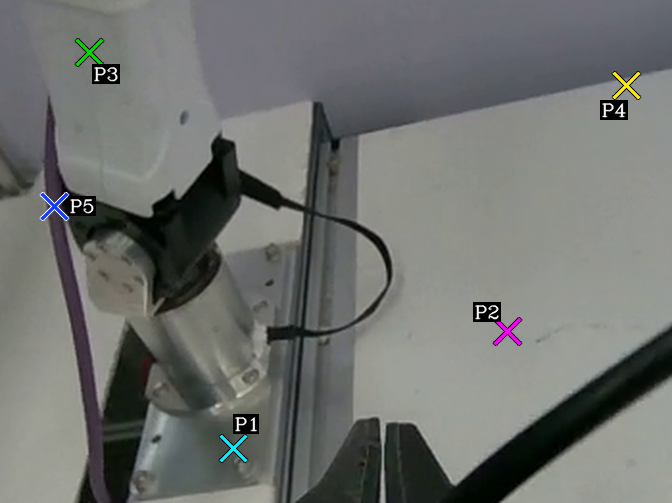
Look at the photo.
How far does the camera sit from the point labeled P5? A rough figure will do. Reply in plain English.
The point labeled P5 sits about 37 centimetres away.

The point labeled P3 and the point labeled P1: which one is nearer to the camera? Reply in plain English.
The nearer one is the point labeled P3.

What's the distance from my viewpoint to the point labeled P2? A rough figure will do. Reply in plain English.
I'd say 45 centimetres.

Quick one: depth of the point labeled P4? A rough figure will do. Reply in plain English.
Looks like 60 centimetres.

